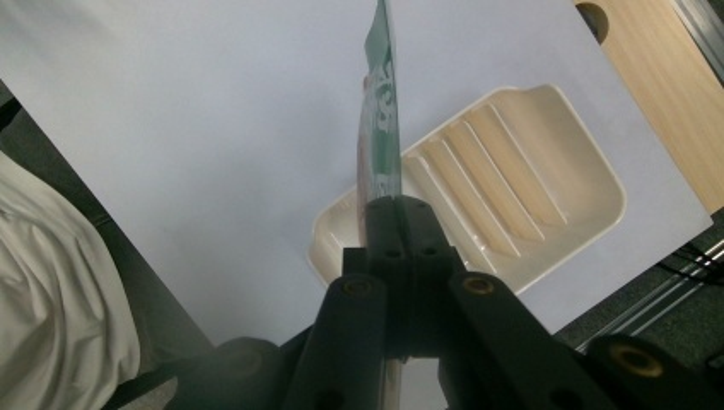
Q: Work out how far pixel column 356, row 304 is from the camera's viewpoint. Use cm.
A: approximately 6.9 cm
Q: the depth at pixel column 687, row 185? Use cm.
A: approximately 37.7 cm
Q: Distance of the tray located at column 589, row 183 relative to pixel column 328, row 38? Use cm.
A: approximately 27.0 cm
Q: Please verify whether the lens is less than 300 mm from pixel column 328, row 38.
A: no
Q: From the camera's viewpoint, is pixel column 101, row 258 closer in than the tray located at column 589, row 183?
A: no
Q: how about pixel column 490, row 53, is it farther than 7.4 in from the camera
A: yes
